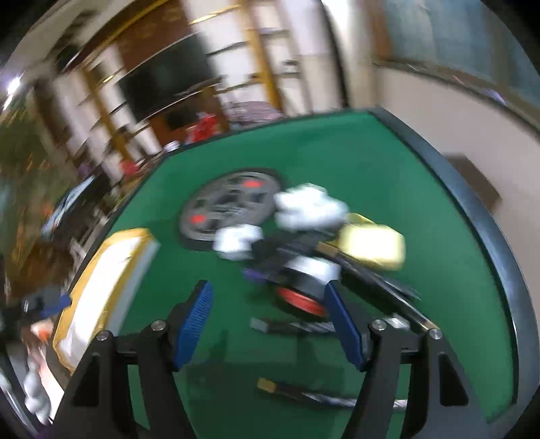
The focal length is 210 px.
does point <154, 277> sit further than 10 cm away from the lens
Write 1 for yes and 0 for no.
1
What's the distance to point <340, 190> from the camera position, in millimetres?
It's roughly 317 mm from the lens.
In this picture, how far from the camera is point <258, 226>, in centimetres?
31.1 cm or so.
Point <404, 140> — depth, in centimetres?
37.1 cm.
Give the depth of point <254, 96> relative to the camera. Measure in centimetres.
It's roughly 192.2 cm from the lens.
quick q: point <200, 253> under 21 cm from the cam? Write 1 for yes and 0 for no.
0
